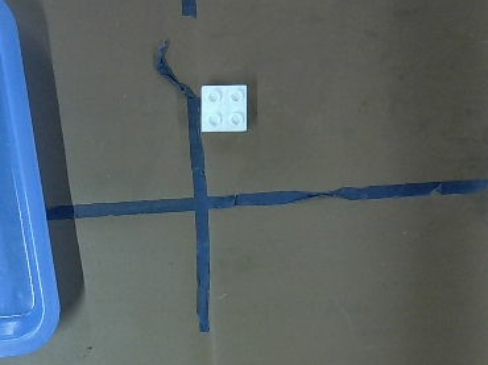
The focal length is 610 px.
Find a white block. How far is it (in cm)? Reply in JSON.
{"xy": [223, 100], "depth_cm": 43.1}
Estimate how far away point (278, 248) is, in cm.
47.0
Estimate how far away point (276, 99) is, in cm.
44.9
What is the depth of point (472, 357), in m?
0.49
